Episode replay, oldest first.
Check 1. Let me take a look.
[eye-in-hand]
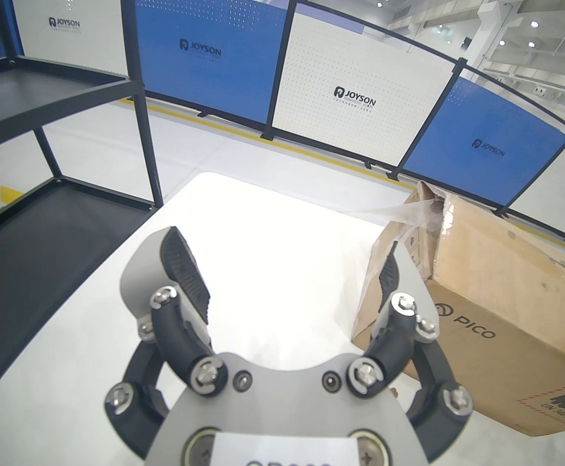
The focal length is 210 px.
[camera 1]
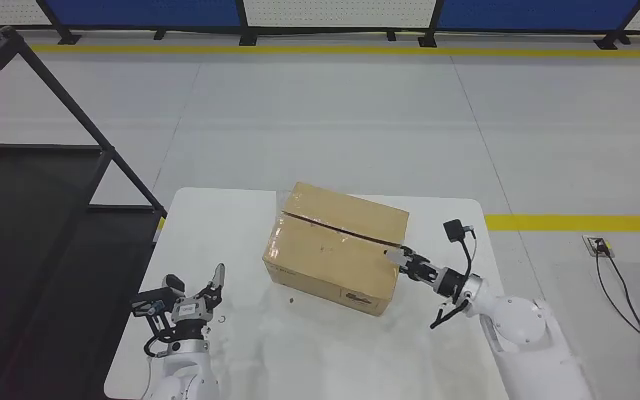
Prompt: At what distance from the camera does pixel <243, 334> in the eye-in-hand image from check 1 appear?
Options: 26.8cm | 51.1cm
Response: 26.8cm

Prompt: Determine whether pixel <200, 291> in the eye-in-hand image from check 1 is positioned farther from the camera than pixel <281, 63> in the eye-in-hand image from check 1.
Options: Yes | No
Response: No

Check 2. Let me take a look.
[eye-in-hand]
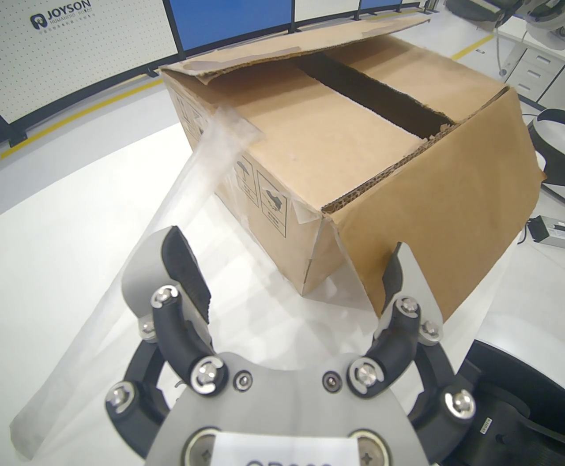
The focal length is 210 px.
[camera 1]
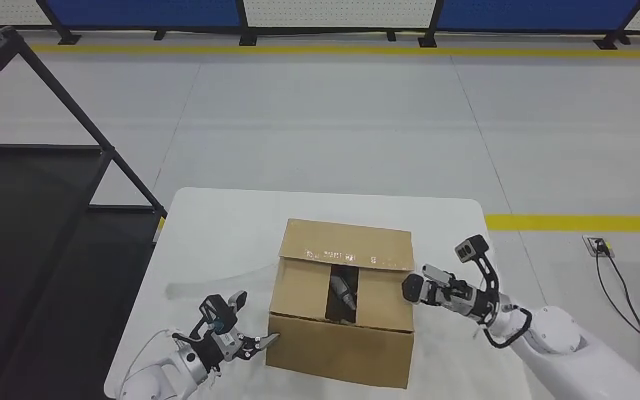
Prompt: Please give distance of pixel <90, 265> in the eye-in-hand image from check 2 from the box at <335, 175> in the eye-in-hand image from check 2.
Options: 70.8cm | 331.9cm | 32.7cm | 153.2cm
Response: 32.7cm

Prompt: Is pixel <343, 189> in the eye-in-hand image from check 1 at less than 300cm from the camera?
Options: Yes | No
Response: Yes

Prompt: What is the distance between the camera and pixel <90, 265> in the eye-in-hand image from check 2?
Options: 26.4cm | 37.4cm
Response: 26.4cm

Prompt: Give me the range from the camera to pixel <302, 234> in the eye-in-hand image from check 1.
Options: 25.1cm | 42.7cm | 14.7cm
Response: 42.7cm

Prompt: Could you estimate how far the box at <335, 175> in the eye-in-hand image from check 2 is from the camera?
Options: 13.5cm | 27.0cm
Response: 13.5cm

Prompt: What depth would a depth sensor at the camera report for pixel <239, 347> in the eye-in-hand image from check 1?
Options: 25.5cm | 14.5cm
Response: 25.5cm

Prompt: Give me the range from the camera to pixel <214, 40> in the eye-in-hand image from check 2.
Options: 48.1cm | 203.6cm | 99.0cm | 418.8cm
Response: 203.6cm

